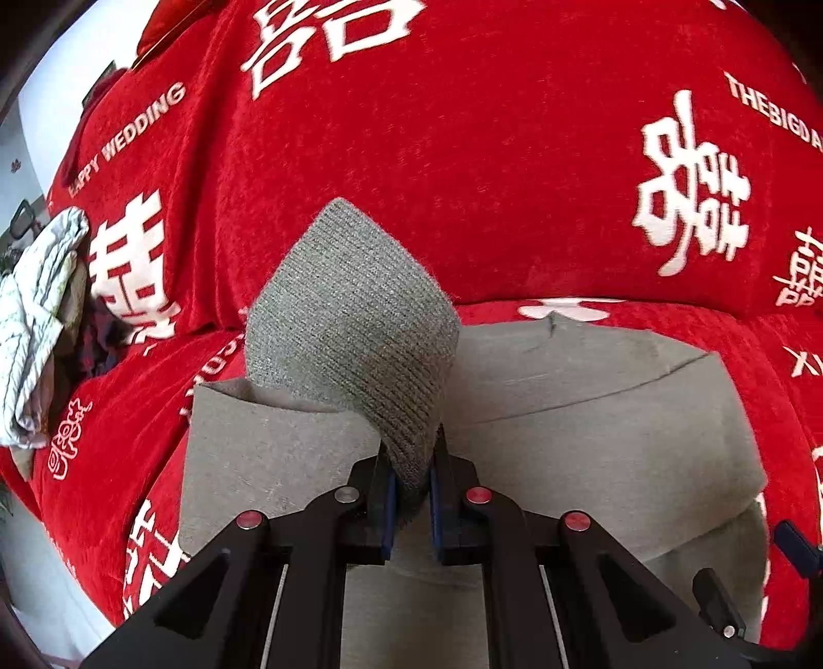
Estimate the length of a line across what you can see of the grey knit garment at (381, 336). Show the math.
Real size ≈ 5.3 cm
Opposite edges: (331, 404), (428, 275)
Apparent size = √((428 - 331)² + (404 - 275)²) = 161 px
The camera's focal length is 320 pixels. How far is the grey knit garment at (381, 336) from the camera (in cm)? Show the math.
Depth = focal length · real size / apparent size = 320 · 5.3 / 161 = 10.5 cm
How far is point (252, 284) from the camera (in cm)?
37.1
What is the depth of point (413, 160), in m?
0.246
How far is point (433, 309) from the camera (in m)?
0.104
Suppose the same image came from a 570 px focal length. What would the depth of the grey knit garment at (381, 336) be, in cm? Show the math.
Depth = focal length · real size / apparent size = 570 · 5.3 / 161 = 18.8 cm
